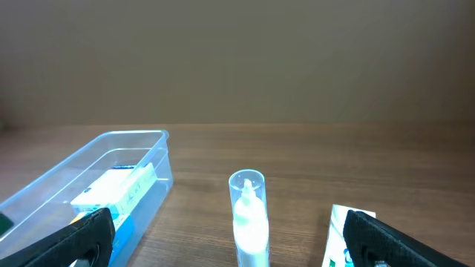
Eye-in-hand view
To reach the container near (38, 208), the bottle would have to move horizontally in the image, toward the left.
The depth of the container near (38, 208) relative to the bottle, from the camera's perspective: farther.
